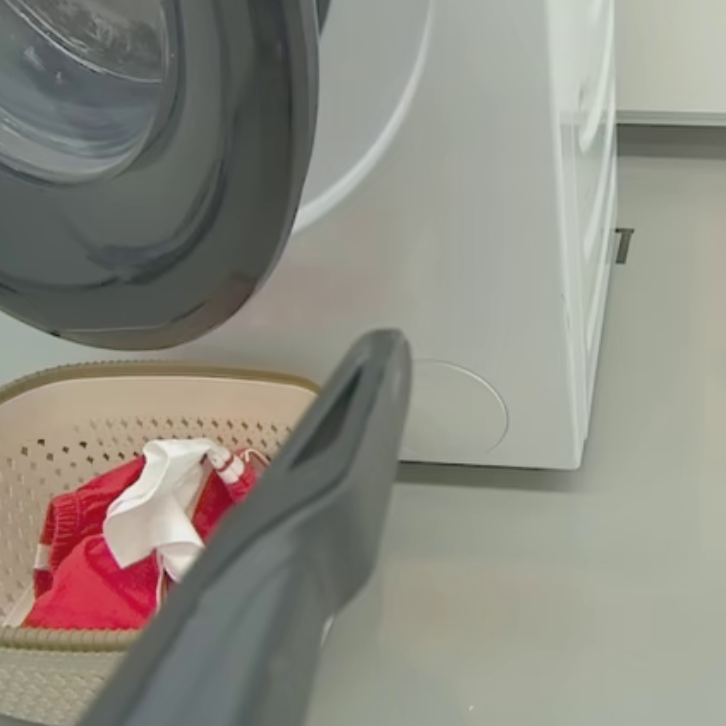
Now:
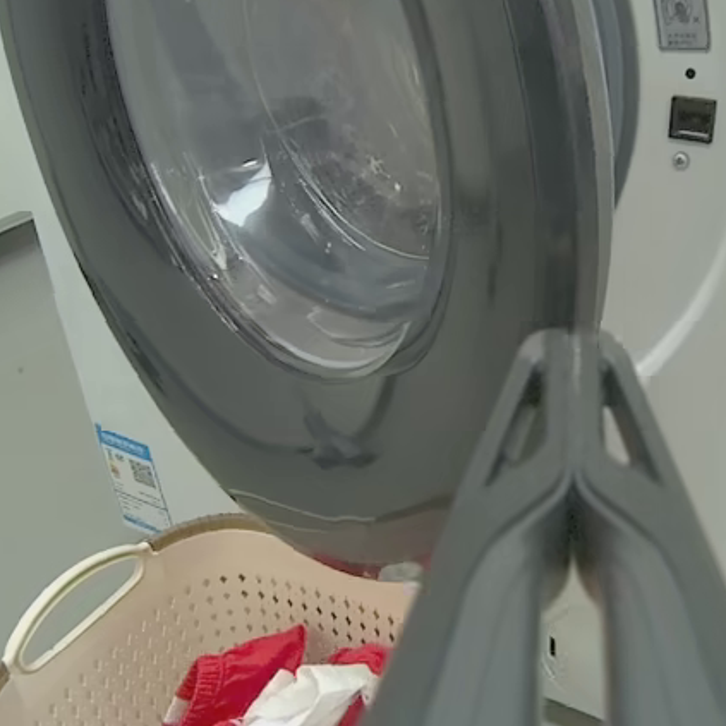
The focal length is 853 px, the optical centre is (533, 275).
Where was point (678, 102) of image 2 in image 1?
out of view
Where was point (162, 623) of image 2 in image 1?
[7, 483]
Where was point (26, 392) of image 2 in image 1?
out of view
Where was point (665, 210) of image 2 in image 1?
out of view
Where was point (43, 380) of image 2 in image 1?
out of view
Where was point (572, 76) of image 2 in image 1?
out of view
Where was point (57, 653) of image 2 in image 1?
out of view
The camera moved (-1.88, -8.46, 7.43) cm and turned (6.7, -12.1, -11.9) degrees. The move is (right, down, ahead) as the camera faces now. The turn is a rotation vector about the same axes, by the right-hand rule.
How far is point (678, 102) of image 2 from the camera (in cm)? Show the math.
Match in image 1: out of view, so can't triangulate
Depth ≈ 39.4 cm
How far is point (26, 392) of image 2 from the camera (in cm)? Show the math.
Match in image 1: out of view, so can't triangulate
Depth ≈ 98.0 cm
